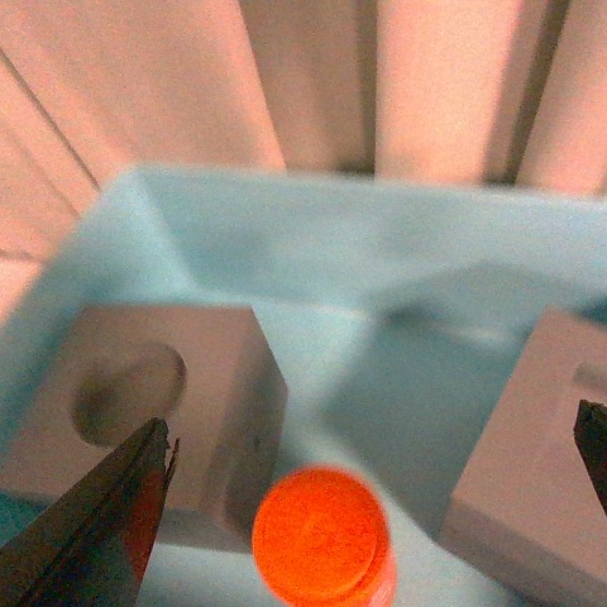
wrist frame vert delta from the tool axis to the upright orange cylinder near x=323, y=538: Down 7.2 cm
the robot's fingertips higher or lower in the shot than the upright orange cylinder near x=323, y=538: Higher
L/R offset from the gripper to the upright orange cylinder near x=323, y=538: Left 0.4 cm
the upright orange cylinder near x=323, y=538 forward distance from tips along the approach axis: 2.6 cm
